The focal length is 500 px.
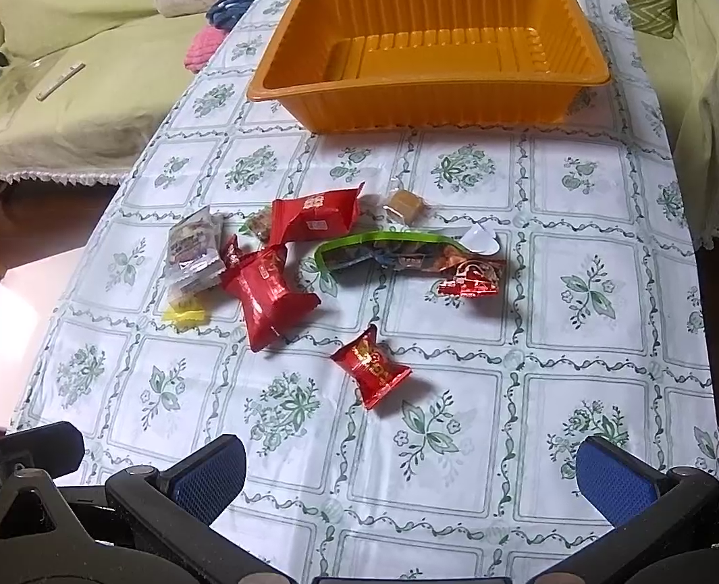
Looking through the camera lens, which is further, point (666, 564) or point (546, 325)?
point (546, 325)

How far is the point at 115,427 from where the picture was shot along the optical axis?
0.311 meters

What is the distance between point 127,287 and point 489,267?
27.8 cm

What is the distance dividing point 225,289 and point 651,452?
0.940ft

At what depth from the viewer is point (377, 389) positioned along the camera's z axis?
27.8 centimetres

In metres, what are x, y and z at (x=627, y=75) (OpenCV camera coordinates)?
(0.255, -0.217, 0.411)

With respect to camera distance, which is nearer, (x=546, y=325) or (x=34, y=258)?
(x=546, y=325)

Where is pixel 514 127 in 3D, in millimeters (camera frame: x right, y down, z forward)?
(123, -135, 381)

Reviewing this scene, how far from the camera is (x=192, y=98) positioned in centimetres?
49.9

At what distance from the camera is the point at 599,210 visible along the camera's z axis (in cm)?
32.1

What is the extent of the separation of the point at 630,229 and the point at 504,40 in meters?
0.258

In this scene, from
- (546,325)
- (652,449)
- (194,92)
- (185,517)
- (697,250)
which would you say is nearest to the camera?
(185,517)

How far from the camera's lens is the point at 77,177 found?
156.5 cm

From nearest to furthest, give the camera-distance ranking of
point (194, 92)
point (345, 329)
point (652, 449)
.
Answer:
point (652, 449) → point (345, 329) → point (194, 92)

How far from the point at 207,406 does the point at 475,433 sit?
0.164 meters

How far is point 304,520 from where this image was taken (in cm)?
25.3

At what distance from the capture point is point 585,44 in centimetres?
33.3

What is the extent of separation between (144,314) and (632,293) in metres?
0.344

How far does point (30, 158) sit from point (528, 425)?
1942mm

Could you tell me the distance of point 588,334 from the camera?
0.278 m

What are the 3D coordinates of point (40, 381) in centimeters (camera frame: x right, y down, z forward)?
(-25.6, 6.6, 33.9)

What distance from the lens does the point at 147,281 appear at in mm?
377

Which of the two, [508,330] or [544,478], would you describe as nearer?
[544,478]
